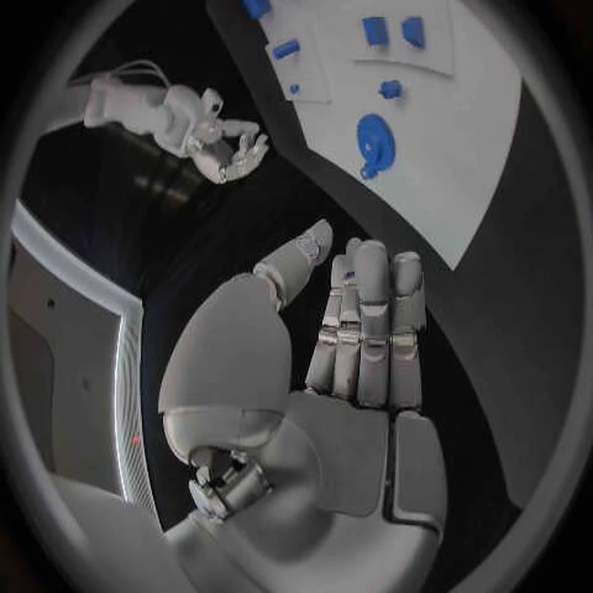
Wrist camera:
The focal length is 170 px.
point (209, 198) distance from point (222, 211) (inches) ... 6.4
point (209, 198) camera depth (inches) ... 43.7
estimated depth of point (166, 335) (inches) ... 40.0
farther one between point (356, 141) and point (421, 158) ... point (356, 141)
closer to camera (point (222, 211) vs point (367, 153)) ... point (367, 153)
